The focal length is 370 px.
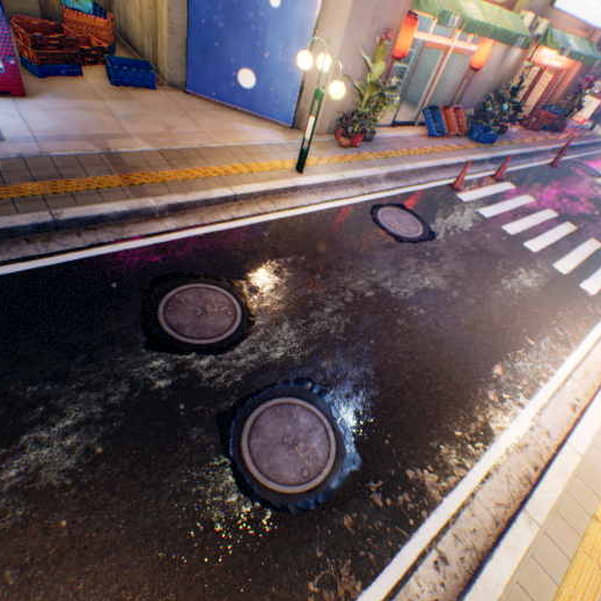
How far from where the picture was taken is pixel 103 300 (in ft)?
15.8

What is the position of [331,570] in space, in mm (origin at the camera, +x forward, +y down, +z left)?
(3381, 2449, -298)

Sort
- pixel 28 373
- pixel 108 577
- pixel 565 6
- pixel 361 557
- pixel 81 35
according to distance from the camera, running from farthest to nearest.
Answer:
1. pixel 565 6
2. pixel 81 35
3. pixel 28 373
4. pixel 361 557
5. pixel 108 577

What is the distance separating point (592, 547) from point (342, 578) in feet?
9.21

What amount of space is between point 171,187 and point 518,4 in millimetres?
12232

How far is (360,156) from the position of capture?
30.6 feet

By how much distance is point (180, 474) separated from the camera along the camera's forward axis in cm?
366

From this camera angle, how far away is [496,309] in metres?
6.67

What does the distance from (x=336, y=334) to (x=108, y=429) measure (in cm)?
296

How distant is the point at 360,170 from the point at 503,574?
7845 mm

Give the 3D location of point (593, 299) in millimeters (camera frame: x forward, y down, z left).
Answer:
(7813, -27, -6545)

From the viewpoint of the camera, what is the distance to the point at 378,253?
6.98 meters

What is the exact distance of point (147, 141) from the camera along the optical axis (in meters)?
7.25

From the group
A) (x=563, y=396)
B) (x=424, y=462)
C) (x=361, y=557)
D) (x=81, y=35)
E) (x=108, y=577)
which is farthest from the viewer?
(x=81, y=35)

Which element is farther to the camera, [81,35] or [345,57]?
[81,35]

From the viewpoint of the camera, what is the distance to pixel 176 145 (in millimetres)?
7428

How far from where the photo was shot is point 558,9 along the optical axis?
12.0 metres

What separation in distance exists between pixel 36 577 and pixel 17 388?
171 cm

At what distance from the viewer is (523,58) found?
13083 mm

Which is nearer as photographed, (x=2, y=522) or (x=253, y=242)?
(x=2, y=522)

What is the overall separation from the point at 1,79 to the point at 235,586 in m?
8.60

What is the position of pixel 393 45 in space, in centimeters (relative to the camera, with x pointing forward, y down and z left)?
(887, -624, -230)

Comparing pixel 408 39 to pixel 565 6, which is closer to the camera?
pixel 408 39
